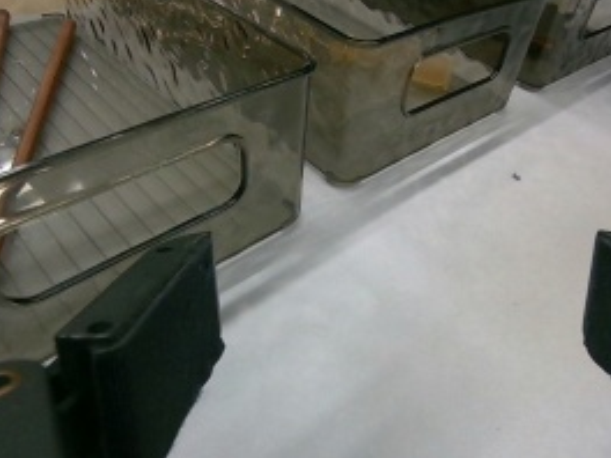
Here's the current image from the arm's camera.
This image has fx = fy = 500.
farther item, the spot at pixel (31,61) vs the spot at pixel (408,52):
spot at pixel (31,61)
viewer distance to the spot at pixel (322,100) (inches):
9
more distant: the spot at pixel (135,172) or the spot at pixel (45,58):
spot at pixel (45,58)
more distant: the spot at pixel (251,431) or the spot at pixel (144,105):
spot at pixel (144,105)
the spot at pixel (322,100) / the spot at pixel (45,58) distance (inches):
8
